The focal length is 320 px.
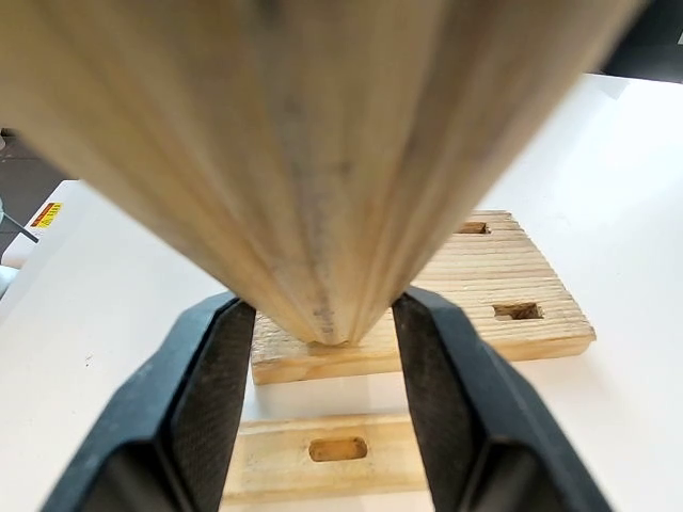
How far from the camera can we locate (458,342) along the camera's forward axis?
0.07 m

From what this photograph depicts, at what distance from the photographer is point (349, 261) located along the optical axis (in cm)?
6.6

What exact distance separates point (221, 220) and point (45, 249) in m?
0.30

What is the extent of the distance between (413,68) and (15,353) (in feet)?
0.93

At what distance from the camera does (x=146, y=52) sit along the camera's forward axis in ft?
0.12

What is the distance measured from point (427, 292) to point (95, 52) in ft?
0.26

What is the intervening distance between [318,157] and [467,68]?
22mm

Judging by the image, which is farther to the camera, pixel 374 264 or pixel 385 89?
pixel 374 264

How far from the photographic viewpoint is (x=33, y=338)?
215 mm

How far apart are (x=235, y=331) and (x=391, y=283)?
0.04 meters

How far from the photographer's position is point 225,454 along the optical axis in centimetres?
7.5

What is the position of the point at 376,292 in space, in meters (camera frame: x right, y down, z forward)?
(0.010, 0.005, 0.082)

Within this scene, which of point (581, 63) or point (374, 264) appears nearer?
point (581, 63)

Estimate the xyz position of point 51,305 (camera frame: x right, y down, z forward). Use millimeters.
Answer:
(-203, 22, 232)

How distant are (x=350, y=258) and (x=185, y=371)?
38 mm

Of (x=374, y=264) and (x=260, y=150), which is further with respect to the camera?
(x=374, y=264)

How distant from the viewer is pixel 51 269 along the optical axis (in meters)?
0.25

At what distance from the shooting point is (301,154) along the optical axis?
1.84 inches

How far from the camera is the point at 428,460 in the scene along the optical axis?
72 millimetres

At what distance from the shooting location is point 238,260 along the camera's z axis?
64 mm

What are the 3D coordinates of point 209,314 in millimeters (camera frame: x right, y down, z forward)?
(-29, 9, 75)
